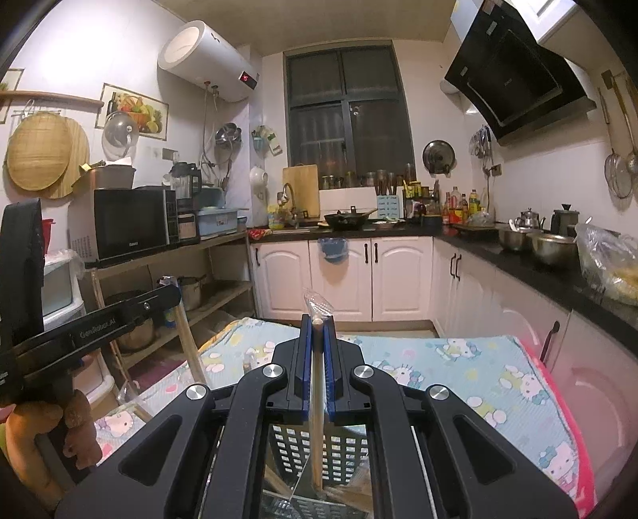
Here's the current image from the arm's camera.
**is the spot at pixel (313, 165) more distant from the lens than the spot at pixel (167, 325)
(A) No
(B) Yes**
B

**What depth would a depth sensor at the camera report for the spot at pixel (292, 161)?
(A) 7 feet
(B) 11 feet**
A

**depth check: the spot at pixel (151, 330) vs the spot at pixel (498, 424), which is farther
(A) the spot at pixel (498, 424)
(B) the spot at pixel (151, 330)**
B

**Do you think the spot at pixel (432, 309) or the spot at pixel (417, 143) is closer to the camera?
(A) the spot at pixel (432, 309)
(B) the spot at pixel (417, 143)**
A

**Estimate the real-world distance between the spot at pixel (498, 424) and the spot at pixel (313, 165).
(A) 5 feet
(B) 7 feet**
B

